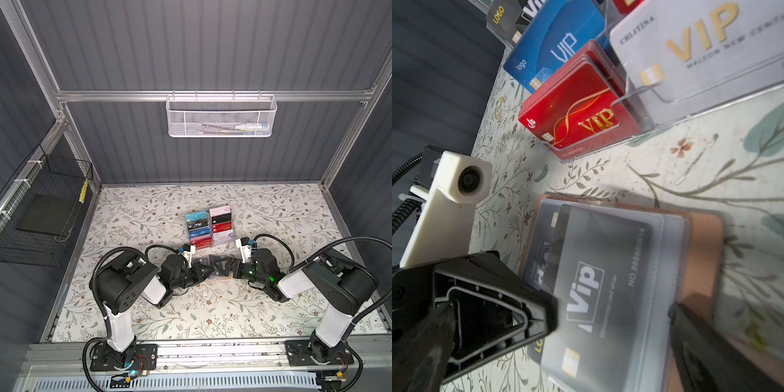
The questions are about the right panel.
Looking at the image, how far left or right of the fingertips is the black credit card seen at (601, 281), in cm? A rough figure will do. Use signs: + is right. 2
Distance of the black credit card seen at (601, 281) from the lens, in cm? A rough figure will do. 12
